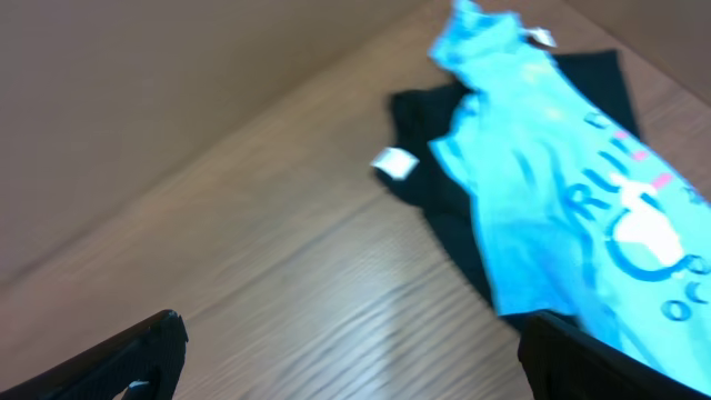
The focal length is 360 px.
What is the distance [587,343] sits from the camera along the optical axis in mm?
72

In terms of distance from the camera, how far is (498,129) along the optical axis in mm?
333

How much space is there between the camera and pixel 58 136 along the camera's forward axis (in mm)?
305

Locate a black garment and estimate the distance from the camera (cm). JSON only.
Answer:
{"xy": [428, 182], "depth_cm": 34.0}

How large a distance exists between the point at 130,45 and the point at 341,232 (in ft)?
0.78

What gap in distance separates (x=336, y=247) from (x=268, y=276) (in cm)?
7.3

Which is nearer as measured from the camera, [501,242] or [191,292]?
[501,242]

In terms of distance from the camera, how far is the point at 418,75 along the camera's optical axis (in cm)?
39.4

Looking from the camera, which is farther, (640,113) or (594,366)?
(640,113)

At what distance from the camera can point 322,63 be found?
0.42 meters

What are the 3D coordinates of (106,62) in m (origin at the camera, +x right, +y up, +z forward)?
(-0.194, 0.107, 0.281)

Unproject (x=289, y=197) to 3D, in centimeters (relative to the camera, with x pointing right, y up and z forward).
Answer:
(-6.6, 0.2, 37.8)

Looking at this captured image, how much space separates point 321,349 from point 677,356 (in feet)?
0.88

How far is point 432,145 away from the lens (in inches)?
13.60

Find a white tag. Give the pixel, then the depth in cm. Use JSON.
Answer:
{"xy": [391, 163], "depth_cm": 34.9}

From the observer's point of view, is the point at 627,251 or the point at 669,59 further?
the point at 669,59

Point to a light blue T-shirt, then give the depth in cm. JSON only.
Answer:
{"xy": [546, 211], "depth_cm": 30.3}

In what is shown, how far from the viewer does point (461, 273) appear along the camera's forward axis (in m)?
0.32

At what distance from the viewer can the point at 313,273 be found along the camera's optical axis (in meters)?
0.35

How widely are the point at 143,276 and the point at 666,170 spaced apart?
0.50 m
